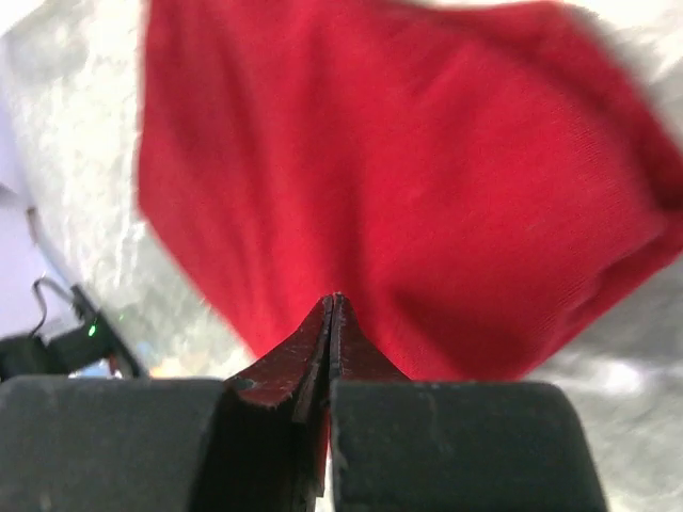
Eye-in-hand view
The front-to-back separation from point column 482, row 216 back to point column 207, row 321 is 22 centimeters.
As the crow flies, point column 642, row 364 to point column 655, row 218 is 5 centimeters.
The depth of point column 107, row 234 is 46 centimeters.
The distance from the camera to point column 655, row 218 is 11 centimeters.
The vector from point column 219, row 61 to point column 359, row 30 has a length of 9 centimeters.
